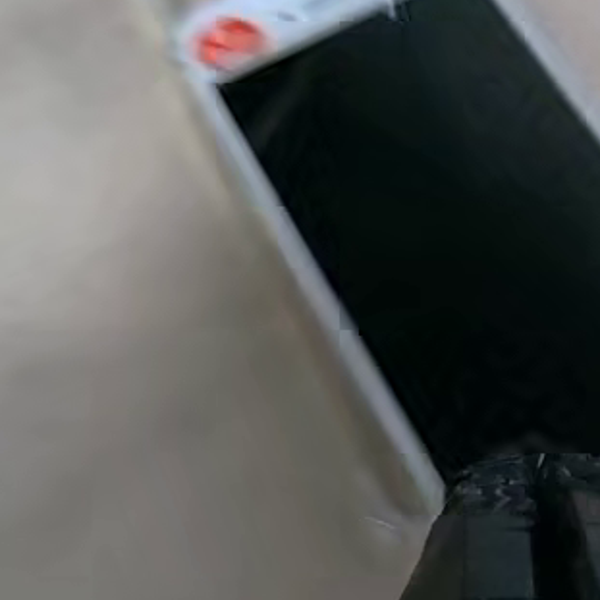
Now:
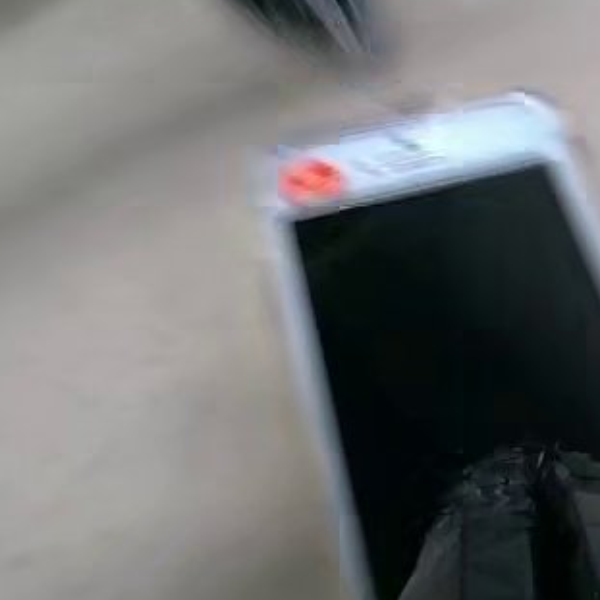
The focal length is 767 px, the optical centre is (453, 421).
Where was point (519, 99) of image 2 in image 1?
out of view
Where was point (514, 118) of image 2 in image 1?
out of view
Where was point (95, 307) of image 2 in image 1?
out of view
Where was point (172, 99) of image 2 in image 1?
out of view
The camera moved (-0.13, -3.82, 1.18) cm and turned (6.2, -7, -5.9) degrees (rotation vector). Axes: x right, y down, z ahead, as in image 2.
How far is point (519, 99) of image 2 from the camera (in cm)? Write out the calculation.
Match in image 1: out of view, so can't triangulate
Depth ≈ 15.0 cm
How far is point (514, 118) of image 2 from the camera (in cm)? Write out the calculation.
Match in image 1: out of view, so can't triangulate
Depth ≈ 14.8 cm
